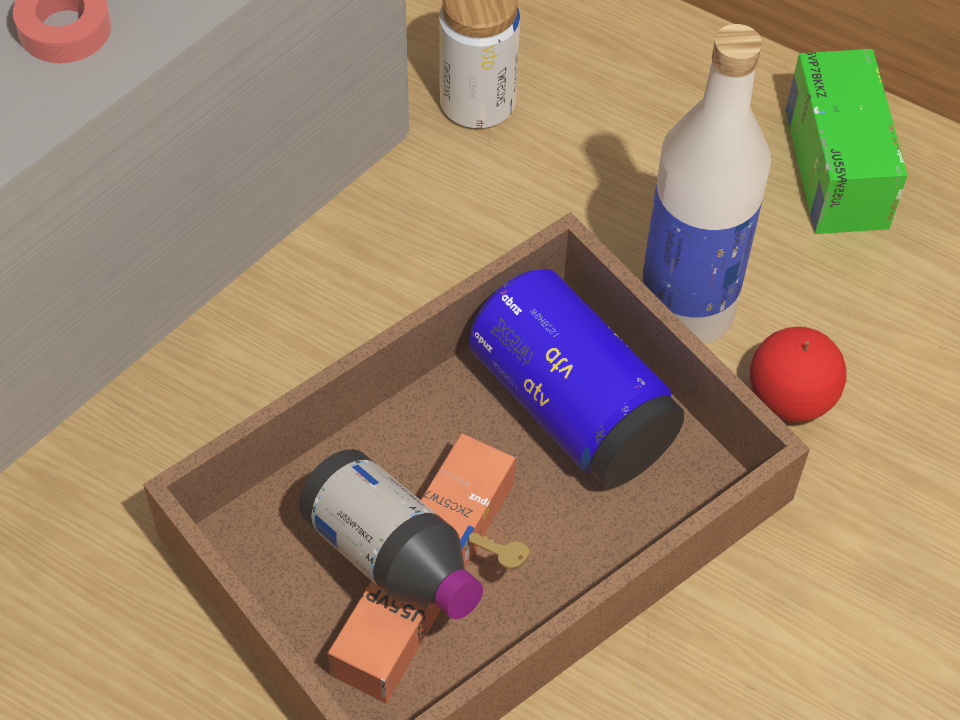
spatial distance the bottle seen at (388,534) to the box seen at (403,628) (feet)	0.2
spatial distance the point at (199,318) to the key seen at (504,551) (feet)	1.1
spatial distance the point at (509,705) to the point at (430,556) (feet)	0.4
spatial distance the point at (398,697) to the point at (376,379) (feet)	0.8
